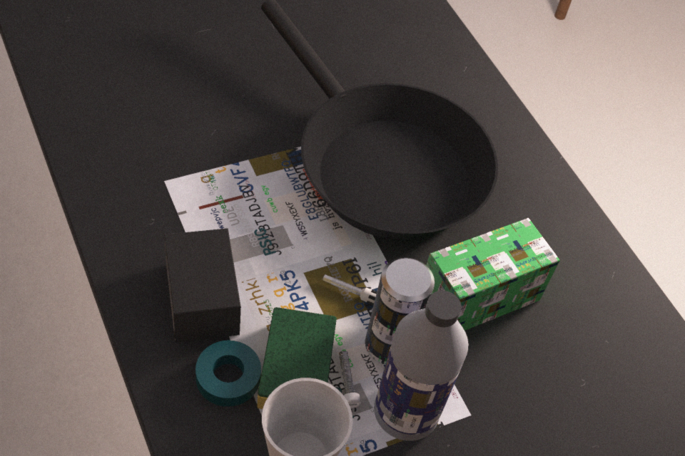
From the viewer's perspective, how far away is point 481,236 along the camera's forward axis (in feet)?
3.45

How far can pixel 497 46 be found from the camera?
91.67 inches

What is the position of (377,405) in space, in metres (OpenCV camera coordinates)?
(0.035, 0.182, 0.983)

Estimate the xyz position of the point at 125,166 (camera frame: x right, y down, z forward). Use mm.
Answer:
(-262, -74, 1161)

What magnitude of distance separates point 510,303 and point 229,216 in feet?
1.11

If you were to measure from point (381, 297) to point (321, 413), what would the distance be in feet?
0.42

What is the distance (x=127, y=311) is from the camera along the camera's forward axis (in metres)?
1.04

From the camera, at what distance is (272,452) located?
892 millimetres

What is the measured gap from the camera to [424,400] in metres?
0.91

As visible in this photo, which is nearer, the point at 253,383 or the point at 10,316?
the point at 253,383

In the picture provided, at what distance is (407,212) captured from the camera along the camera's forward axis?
1.16 m

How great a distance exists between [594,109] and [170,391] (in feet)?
5.00

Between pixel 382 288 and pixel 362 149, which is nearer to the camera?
pixel 382 288

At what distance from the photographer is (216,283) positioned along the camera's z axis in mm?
1004

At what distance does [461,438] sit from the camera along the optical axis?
993 mm

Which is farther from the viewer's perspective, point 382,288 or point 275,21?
point 275,21

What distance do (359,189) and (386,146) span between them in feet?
0.27
